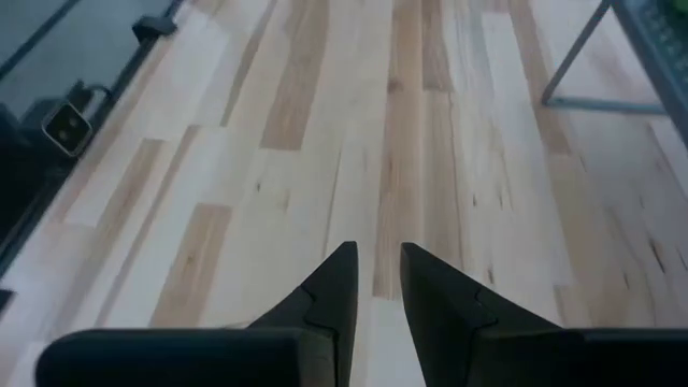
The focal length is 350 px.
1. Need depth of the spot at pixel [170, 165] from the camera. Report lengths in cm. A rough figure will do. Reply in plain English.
Seen from the camera, the spot at pixel [170, 165] lies at a depth of 36 centimeters.
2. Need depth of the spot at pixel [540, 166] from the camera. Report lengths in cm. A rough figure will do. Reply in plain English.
Seen from the camera, the spot at pixel [540, 166] lies at a depth of 37 centimeters.
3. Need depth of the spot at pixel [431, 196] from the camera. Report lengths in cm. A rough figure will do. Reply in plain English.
Seen from the camera, the spot at pixel [431, 196] lies at a depth of 35 centimeters.
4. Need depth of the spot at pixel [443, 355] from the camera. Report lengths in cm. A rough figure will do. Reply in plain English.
Seen from the camera, the spot at pixel [443, 355] lies at a depth of 7 centimeters.
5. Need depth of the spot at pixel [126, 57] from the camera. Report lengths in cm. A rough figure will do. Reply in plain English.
Seen from the camera, the spot at pixel [126, 57] lies at a depth of 46 centimeters.
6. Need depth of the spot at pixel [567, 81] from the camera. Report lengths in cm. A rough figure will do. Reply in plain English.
Seen from the camera, the spot at pixel [567, 81] lies at a depth of 44 centimeters.
